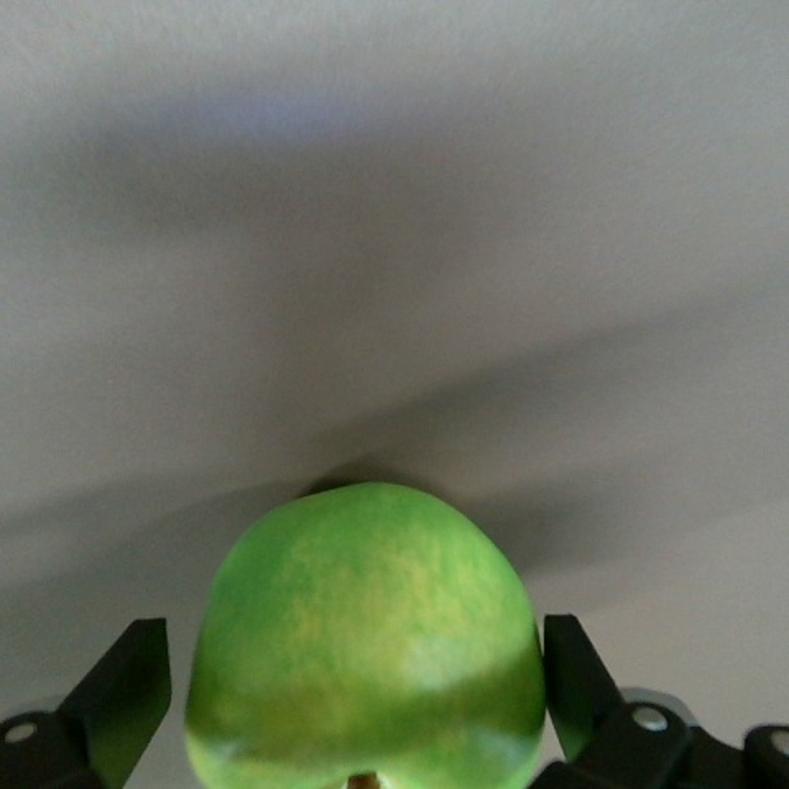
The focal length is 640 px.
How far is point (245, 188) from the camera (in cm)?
13.1
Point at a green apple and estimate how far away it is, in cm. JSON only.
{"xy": [370, 645], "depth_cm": 12.1}
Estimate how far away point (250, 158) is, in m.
0.13
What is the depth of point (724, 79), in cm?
12.5
